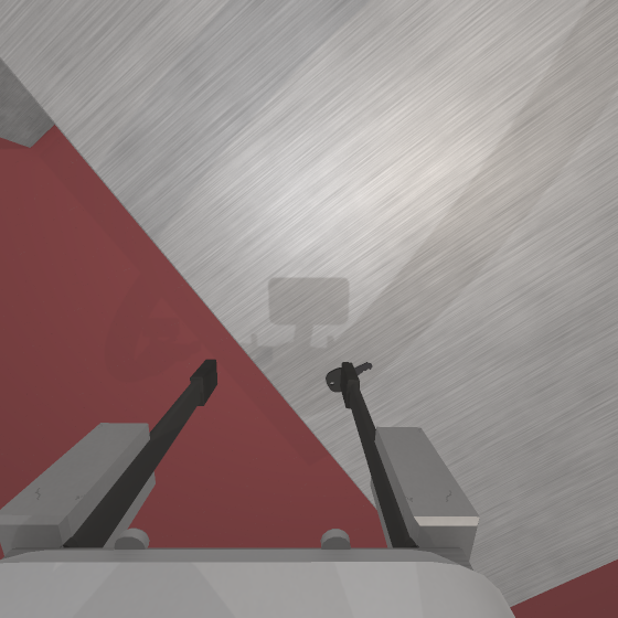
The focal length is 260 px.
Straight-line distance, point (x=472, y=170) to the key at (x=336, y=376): 21.3 cm.
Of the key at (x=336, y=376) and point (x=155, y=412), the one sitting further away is point (x=155, y=412).
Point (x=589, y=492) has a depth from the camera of 29.1 cm.
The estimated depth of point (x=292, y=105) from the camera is 19.8 cm.
